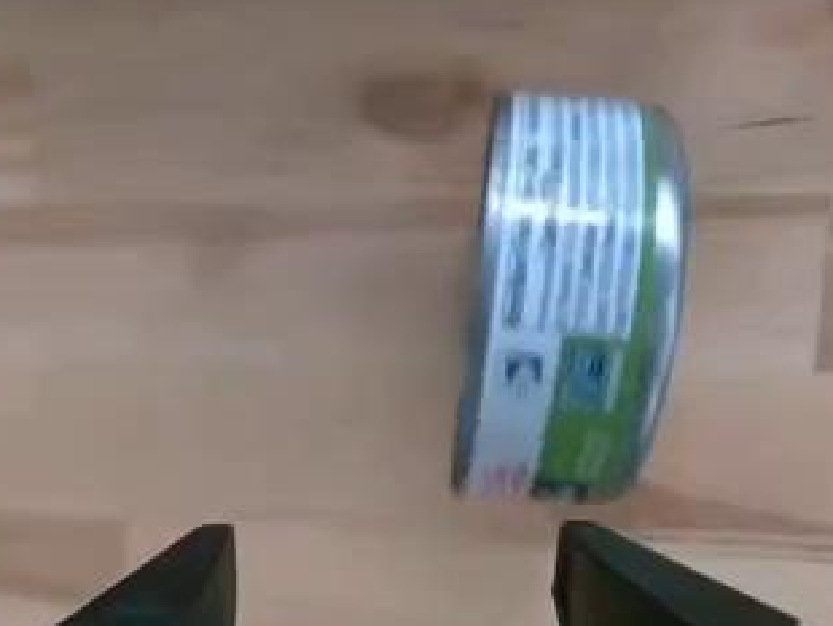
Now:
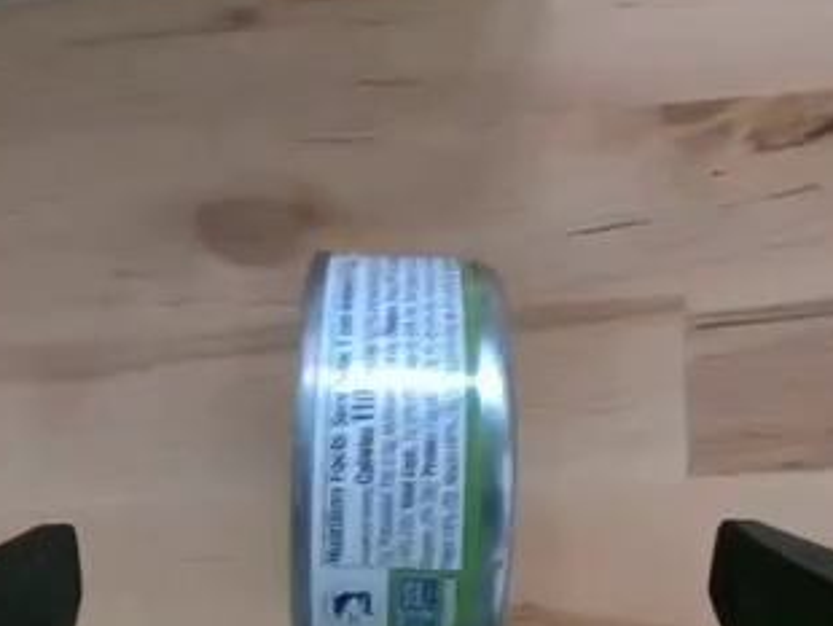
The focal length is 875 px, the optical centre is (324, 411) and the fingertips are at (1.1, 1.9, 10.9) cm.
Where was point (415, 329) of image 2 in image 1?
[598, 155]
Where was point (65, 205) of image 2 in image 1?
[238, 76]
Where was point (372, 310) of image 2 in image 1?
[557, 139]
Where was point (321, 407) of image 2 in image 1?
[507, 220]
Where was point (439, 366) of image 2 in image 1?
[620, 184]
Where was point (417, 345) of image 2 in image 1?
[600, 169]
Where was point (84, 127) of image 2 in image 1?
[261, 0]
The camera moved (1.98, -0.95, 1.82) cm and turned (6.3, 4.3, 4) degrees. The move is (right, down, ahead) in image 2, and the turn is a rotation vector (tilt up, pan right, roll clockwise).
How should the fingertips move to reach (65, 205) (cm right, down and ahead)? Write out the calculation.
In image 1: (238, 76)
Lens distortion: small
Without the rotation = (238, 76) rotated by (-6.3, -4.3, -4) degrees = (156, 188)
Disparity in x = 156 - 65 = 91 px
Pixels from centre = 156 - 324 = -168 px
Depth = (focal length * move right - pixels from centre * move ahead) / disparity = (875 * 1.98 - (-168) * 1.82) / 91 = (1732.5 - (-305.76)) / 91 = 2038.26 / 91 = 22.4 cm
Right of the camera = (x - centre x) * depth / focal length = (65 - 324) * 22.4 / 875 = -6.6 cm
Down from the camera = (y - centre y) * depth / focal length = (205 - 411) * 22.4 / 875 = -5.3 cm
From the fingertips = (right, down, depth) - fingertips = (-6.6, -5.3, 22.4) - (1.1, 1.9, 10.9) = (-7.7, -7.2, 11.5) cm
Between the fingers? no
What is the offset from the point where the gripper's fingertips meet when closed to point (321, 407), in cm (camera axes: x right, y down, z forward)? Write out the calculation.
In image 1: (507, 220)
Lens distortion: small
Without the rotation = (507, 220) rotated by (-6.3, -4.3, -4) degrees = (427, 311)
Disparity in x = 427 - 321 = 106 px
Pixels from centre = 427 - 324 = 103 px
Depth = (focal length * move right - pixels from centre * move ahead) / disparity = (875 * 1.98 - 103 * 1.82) / 106 = (1732.5 - 187.46) / 106 = 1545.04 / 106 = 14.6 cm
Right of the camera = (x - centre x) * depth / focal length = (321 - 324) * 14.6 / 875 = -0.1 cm
Down from the camera = (y - centre y) * depth / focal length = (407 - 411) * 14.6 / 875 = -0.1 cm
From the fingertips = (right, down, depth) - fingertips = (-0.1, -0.1, 14.6) - (1.1, 1.9, 10.9) = (-1.2, -2.0, 3.7) cm
Between the fingers? no
